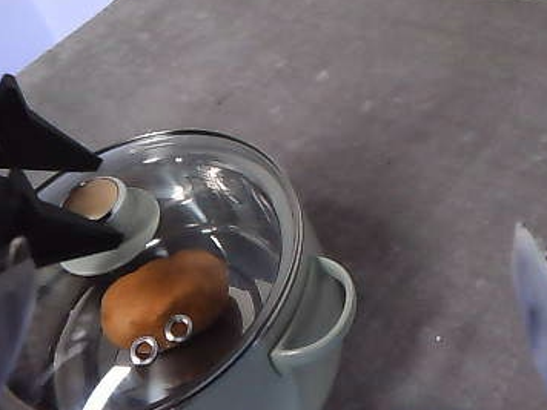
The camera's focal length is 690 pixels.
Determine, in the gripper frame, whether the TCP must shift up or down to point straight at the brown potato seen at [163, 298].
down

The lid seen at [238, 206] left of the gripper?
yep

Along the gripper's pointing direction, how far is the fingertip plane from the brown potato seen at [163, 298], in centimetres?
28.2 cm

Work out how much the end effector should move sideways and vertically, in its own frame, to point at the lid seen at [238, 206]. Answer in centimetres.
3.0 cm left; 17.8 cm down

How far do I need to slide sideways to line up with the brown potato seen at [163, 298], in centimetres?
7.8 cm left

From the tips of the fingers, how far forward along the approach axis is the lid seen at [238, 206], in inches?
14.1 in

